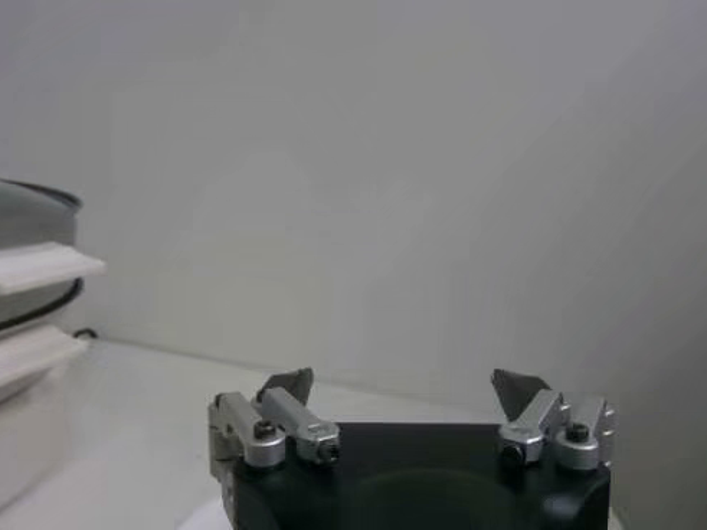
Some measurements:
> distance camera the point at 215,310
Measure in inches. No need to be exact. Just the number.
25
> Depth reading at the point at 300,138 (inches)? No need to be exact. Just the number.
23
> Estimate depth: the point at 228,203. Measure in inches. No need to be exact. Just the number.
24
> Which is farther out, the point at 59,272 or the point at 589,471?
point at 59,272
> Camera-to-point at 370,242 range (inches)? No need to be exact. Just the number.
23
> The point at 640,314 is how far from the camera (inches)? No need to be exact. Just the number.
22
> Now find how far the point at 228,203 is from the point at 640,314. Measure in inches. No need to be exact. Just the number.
21
